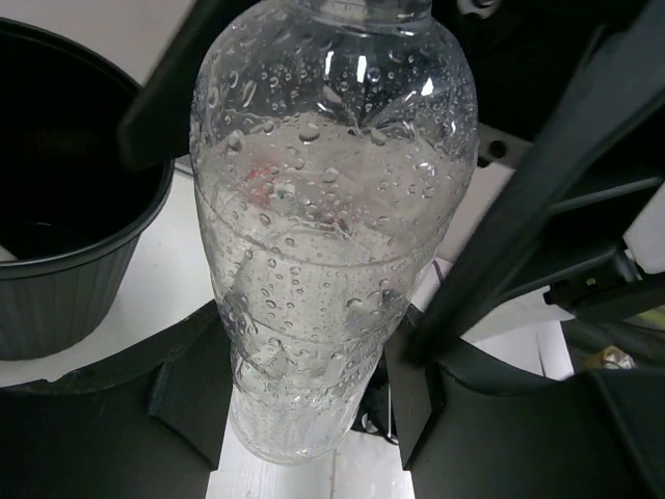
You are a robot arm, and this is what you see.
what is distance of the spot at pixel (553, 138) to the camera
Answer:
About 3.0 inches from the camera.
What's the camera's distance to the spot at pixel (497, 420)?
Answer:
The camera is 3.0 inches from the spot at pixel (497, 420).
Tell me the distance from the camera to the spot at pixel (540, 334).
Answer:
Depth: 36.7 inches.
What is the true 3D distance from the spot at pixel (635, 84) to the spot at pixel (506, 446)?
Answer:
2.8 inches
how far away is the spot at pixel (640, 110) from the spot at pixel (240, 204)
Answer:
I'd say 3.1 inches.
